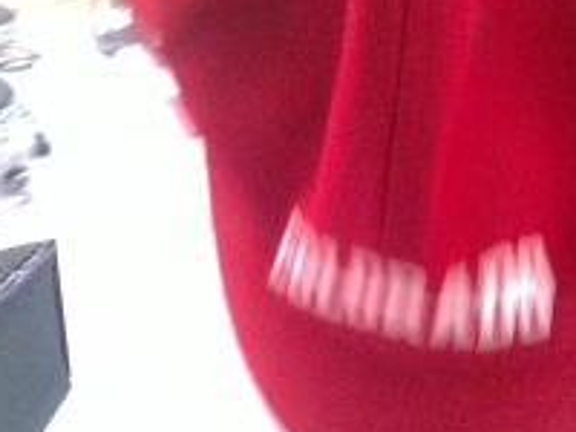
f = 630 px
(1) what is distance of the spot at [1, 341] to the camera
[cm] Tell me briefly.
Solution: The distance between the lens and the spot at [1, 341] is 7.6 centimetres.
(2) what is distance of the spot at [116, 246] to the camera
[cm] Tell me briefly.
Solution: The distance between the lens and the spot at [116, 246] is 50.3 centimetres.
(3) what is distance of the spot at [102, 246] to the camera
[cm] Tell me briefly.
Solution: The distance between the lens and the spot at [102, 246] is 50.1 centimetres.
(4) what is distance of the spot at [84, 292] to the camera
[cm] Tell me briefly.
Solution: The distance between the lens and the spot at [84, 292] is 44.9 centimetres.
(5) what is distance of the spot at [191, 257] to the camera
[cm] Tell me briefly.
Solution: The distance between the lens and the spot at [191, 257] is 49.6 centimetres.
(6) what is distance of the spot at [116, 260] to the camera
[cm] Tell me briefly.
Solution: The distance between the lens and the spot at [116, 260] is 48.5 centimetres.
